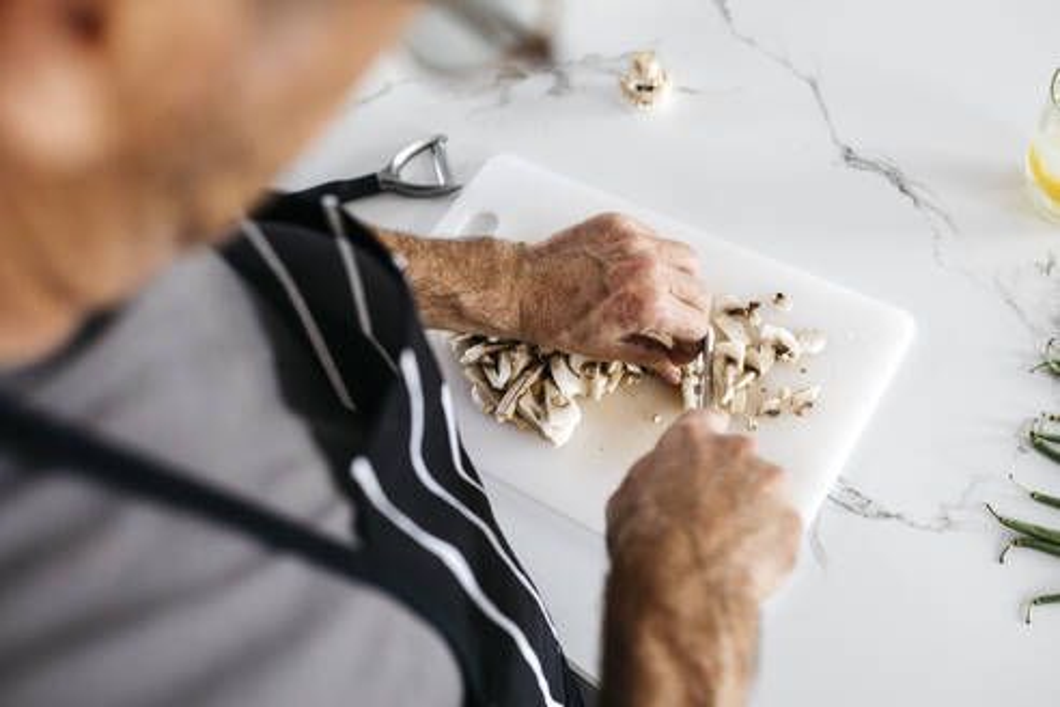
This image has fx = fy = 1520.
How far does the vegetable peeler lie from the point of view of this shot?
104.9cm
How far does the white cutting board lie from the point of view of this shot?
95.0cm
How far does the knife lie from the point of view of this shot?
93.1cm
How far does pixel column 895, row 380 lie from the point of view of this shot?
95.0cm
How far does pixel column 860, row 236 lie from the point of view of this shot?
100.1cm
How far does pixel column 238, row 546 lie from the point of view of this shot?
61.3cm
In this image, is pixel column 701, row 33 over 60cm away from the camera? Answer yes or no.
Yes
Distance of the white cutting board at column 636, row 406 relative to the knife at column 707, row 369?
5.2cm
